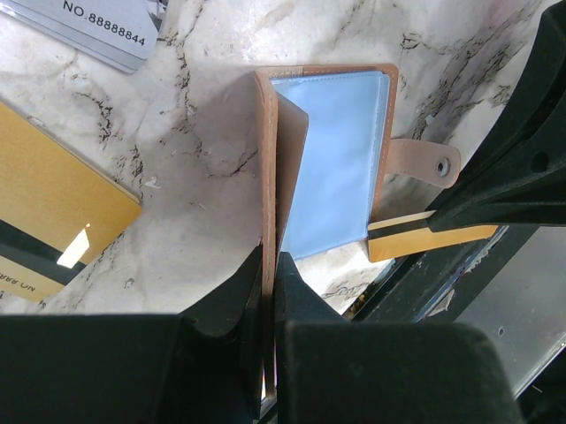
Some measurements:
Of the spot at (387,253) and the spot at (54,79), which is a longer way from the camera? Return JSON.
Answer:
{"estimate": "spot at (387,253)"}
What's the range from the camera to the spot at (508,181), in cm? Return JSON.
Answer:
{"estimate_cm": 15.4}
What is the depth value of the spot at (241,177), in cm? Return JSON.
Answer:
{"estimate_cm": 16.9}
